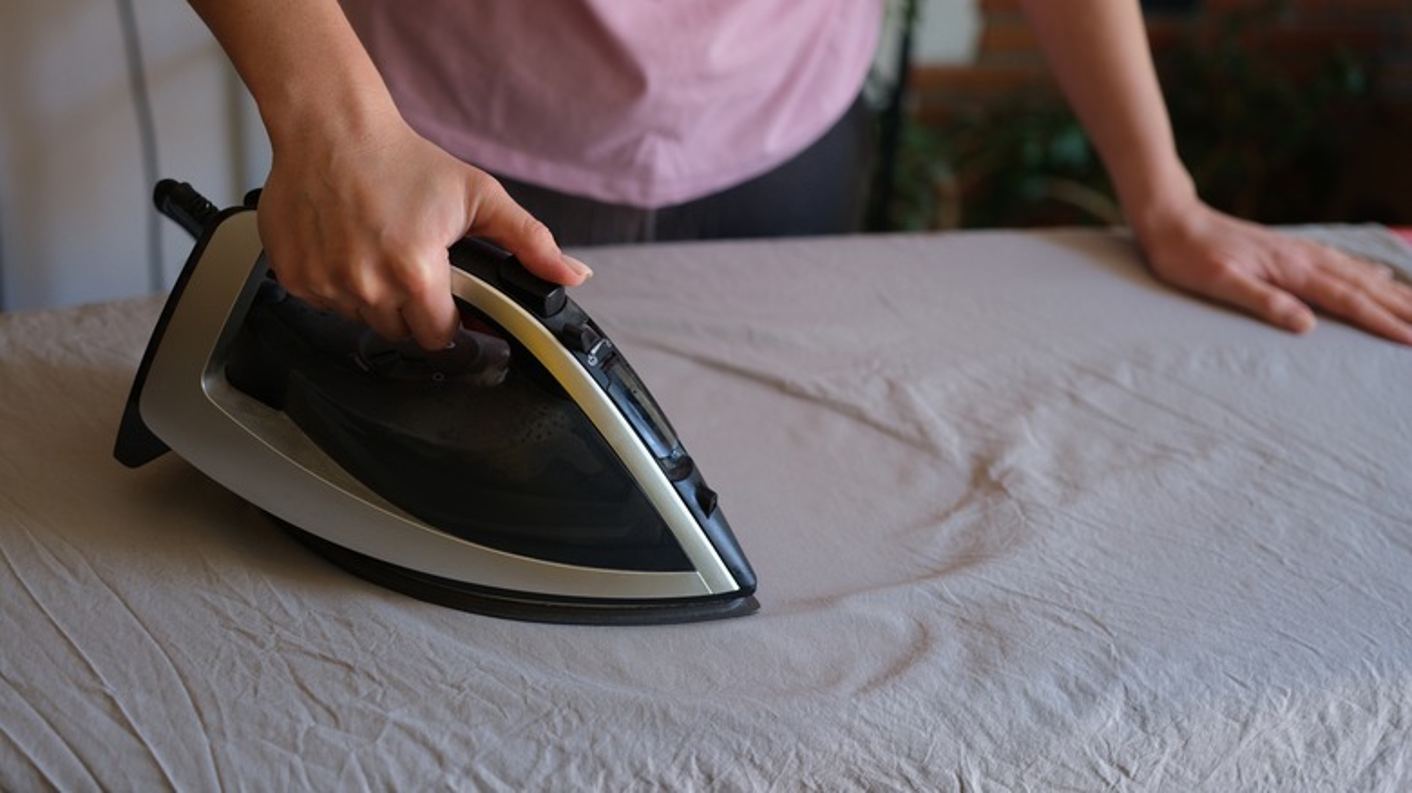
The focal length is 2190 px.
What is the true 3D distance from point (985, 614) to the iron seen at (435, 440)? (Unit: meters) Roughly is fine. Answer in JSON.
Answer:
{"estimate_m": 0.24}
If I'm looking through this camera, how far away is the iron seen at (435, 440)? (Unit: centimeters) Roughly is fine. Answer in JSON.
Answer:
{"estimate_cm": 89}
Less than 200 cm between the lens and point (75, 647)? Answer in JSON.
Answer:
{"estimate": true}
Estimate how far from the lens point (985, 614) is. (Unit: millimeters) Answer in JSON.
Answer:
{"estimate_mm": 907}
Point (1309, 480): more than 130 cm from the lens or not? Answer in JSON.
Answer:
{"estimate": false}
